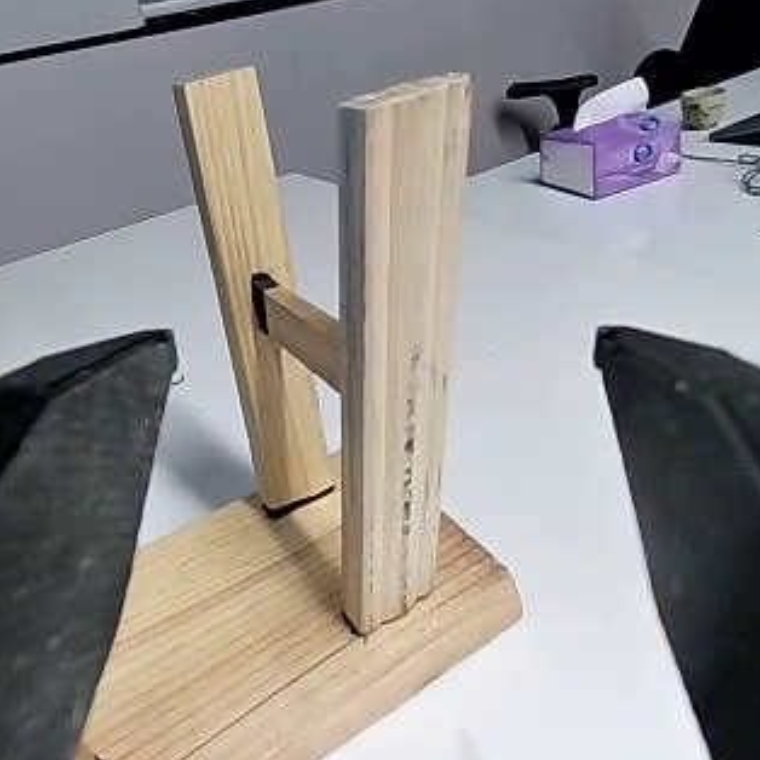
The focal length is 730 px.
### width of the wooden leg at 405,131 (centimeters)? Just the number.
3.2

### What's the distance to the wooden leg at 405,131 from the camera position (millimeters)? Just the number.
177

